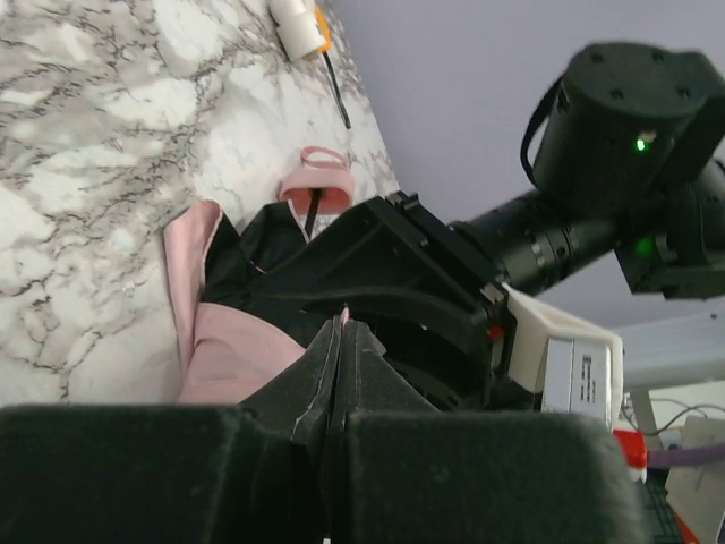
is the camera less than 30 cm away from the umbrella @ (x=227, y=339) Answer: Yes
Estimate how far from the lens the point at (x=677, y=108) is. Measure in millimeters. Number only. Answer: 176
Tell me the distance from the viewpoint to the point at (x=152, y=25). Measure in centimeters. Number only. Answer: 24.7
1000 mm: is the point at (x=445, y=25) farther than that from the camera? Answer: No
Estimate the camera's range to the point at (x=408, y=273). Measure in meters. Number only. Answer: 0.210
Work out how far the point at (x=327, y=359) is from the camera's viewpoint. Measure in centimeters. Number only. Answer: 10.5
